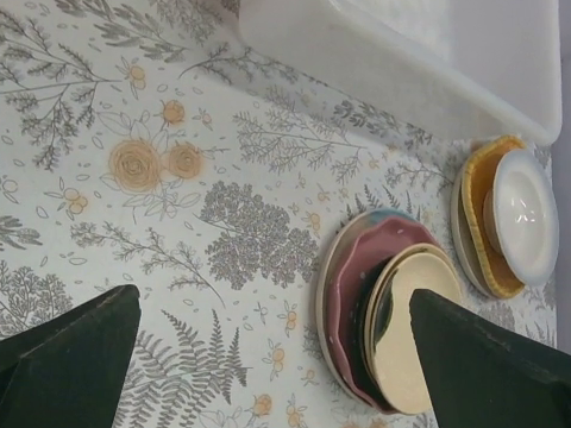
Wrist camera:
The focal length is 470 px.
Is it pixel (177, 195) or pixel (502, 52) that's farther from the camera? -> Pixel (502, 52)
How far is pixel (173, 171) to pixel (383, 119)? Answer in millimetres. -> 272 millimetres
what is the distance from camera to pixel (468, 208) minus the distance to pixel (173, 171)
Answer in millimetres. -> 204 millimetres
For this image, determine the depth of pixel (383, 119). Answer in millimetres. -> 535 millimetres
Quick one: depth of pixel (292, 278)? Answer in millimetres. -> 422 millimetres
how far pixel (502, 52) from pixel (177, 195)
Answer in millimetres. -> 451 millimetres
